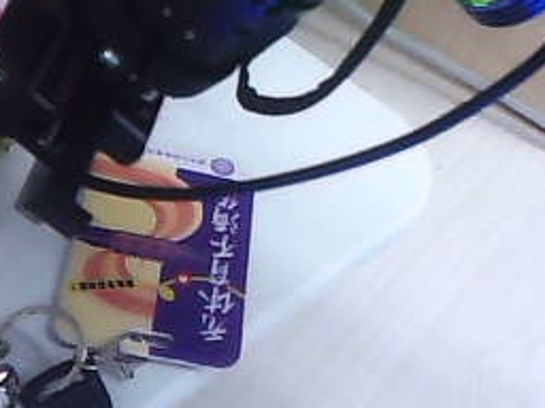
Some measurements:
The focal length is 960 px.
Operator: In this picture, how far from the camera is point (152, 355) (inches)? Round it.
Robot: Roughly 14 in from the viewpoint.
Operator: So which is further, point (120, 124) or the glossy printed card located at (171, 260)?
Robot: The glossy printed card located at (171, 260) is more distant.
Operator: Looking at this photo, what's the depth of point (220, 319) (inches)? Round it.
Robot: 15 in, roughly.
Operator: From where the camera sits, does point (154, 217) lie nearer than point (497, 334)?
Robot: yes
